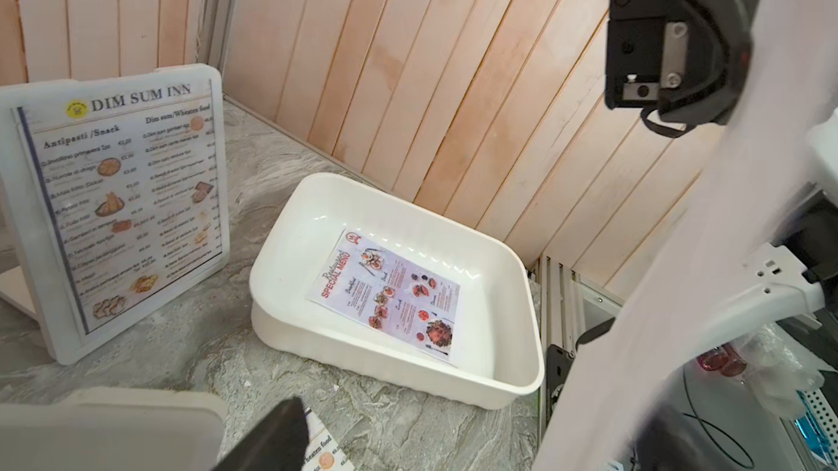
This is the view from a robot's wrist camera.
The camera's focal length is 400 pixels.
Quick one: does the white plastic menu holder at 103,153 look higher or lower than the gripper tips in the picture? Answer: The white plastic menu holder at 103,153 is higher in the picture.
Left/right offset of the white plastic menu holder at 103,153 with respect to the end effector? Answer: 27.6 cm left, approximately.
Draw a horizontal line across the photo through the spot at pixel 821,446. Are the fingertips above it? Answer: Yes.
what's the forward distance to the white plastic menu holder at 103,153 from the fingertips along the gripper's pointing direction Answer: Looks like 21.8 cm.
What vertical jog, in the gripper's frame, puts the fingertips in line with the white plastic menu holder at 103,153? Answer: Shift 3.0 cm down.
